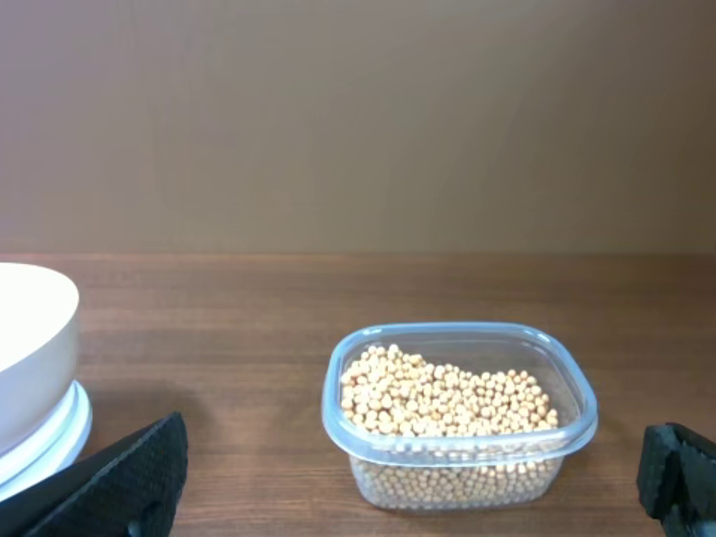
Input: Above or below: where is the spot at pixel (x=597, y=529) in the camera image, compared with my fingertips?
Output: Below.
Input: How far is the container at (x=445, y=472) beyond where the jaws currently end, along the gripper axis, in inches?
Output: Around 4.8 inches.
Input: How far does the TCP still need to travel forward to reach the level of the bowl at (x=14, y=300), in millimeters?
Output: Around 220 millimeters.
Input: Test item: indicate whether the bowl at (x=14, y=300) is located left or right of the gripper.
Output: Left.
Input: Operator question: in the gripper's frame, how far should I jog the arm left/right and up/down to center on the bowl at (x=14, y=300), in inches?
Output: 11.2 inches to the left and 3.5 inches down.
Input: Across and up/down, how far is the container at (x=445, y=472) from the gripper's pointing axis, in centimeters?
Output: 1.2 centimeters to the right and 14.1 centimeters down.
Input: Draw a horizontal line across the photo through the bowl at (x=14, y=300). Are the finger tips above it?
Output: No.
